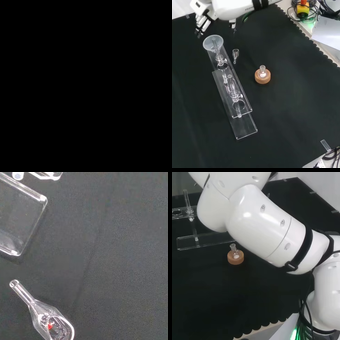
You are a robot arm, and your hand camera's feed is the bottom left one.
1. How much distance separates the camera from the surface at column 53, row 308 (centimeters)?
~34.9 cm
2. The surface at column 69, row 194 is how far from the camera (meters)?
~0.416 m
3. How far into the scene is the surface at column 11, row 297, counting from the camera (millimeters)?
~350 mm
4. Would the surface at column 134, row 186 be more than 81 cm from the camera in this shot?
no
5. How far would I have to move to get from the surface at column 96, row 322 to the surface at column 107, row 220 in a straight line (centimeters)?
~15.6 cm
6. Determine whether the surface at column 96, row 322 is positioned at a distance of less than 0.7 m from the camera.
yes
